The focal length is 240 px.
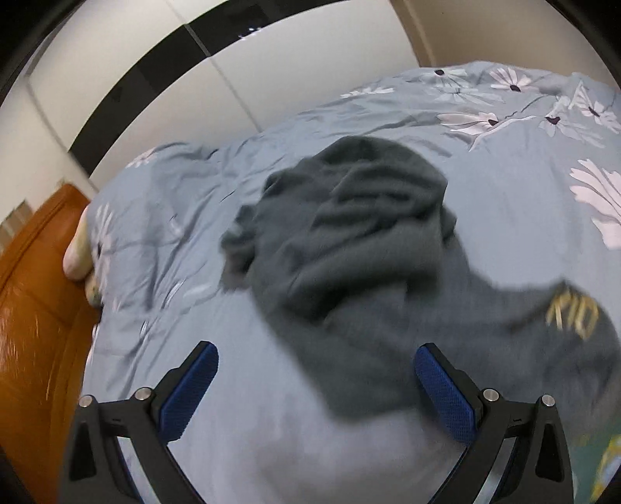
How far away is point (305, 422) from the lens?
0.514 feet

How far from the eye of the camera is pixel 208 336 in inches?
10.42

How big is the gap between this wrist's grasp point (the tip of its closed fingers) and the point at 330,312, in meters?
0.037

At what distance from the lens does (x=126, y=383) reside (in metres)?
0.285

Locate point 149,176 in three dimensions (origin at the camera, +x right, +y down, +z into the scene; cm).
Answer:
(-47.3, -25.7, 53.6)

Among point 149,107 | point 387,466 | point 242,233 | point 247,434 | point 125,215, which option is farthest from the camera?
point 149,107

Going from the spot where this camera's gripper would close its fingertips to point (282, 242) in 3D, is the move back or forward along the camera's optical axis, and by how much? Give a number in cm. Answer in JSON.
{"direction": "forward", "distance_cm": 9.0}

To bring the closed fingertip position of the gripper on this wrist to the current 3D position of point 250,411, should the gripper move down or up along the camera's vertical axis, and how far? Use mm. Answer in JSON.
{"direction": "down", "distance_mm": 95}

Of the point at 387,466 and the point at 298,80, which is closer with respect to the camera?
the point at 387,466

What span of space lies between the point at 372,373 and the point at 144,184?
0.701 m

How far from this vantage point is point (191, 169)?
656 mm

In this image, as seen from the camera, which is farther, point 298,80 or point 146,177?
point 298,80

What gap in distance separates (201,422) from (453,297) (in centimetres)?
25.9

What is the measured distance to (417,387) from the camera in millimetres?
126

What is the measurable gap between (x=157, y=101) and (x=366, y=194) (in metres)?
1.215

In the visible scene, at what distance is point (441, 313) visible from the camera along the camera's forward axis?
0.449 ft

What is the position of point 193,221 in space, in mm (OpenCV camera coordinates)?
(-305, -115, 550)

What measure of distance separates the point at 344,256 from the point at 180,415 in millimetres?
120

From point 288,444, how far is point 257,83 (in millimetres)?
1212

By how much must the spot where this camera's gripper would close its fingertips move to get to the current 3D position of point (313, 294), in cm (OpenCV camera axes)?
(0.0, -1.6, 3.0)

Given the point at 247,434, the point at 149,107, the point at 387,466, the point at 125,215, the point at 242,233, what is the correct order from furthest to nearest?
1. the point at 149,107
2. the point at 125,215
3. the point at 242,233
4. the point at 247,434
5. the point at 387,466

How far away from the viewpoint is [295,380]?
0.185 m

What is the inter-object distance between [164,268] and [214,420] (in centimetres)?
40.0

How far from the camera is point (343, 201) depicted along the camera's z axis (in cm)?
16.0

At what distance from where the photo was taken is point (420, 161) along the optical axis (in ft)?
0.497

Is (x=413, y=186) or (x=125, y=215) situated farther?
(x=125, y=215)

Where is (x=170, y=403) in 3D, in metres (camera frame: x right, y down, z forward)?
(-0.047, 0.046, 0.059)
